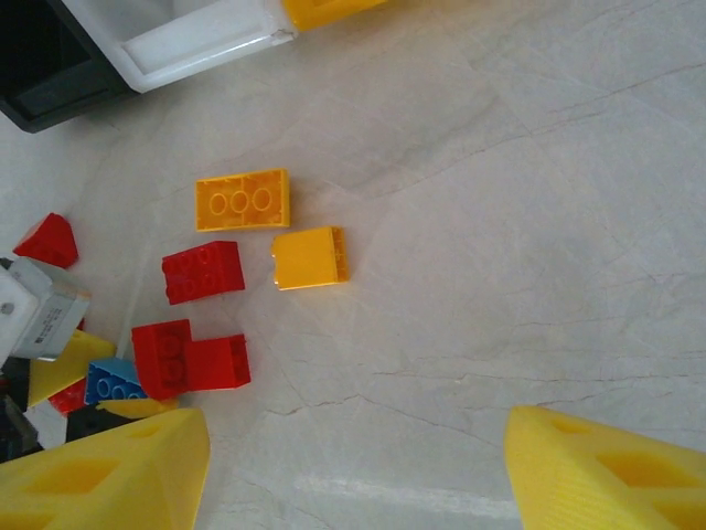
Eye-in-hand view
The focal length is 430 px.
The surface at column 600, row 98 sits 19.4 centimetres from the camera.
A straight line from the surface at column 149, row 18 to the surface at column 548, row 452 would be 32.4 centimetres long.
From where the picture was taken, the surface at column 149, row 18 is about 27.7 centimetres away.
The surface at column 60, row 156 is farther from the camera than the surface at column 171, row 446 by 27.9 centimetres.
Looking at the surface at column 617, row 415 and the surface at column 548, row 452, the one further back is the surface at column 617, row 415.
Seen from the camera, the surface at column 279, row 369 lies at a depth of 26.7 centimetres.
